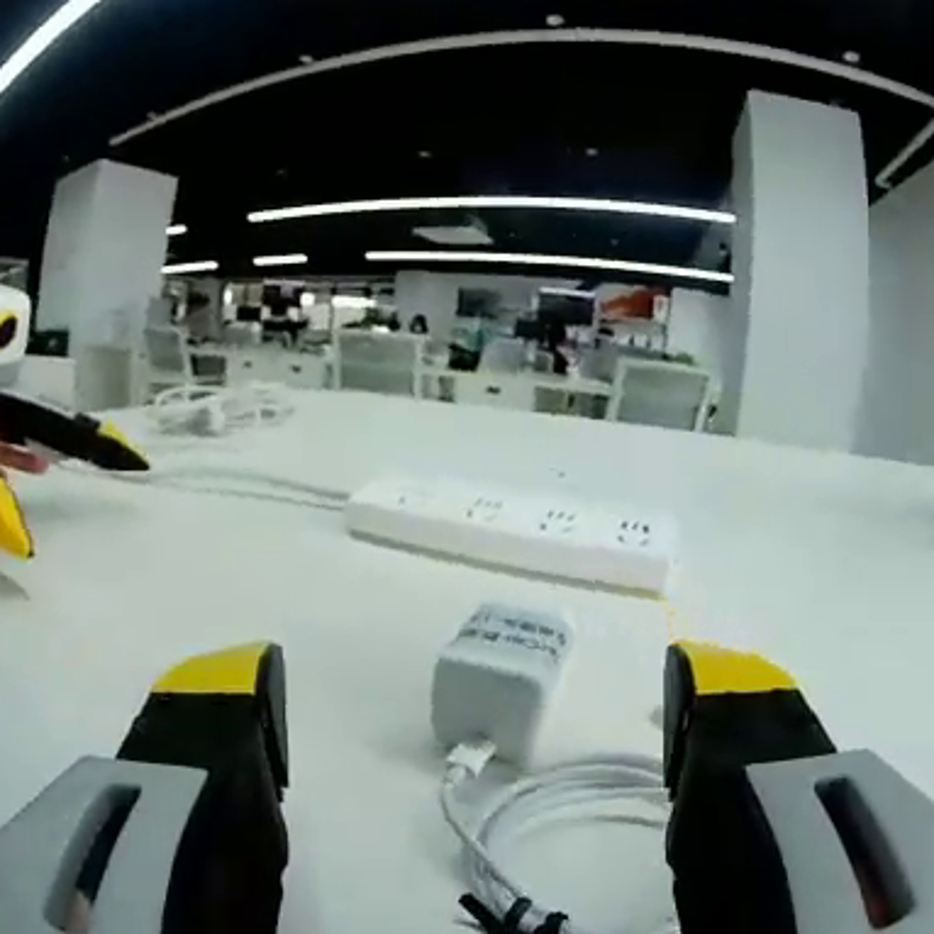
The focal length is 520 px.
<question>Flicking between left and right images of a stereo camera here, which would appear to jump more: the charger or the power strip?</question>
<answer>the charger</answer>
<question>To stretch a string straight from the camera to one object, which needs the shorter string, the charger or the power strip?</question>
<answer>the charger</answer>
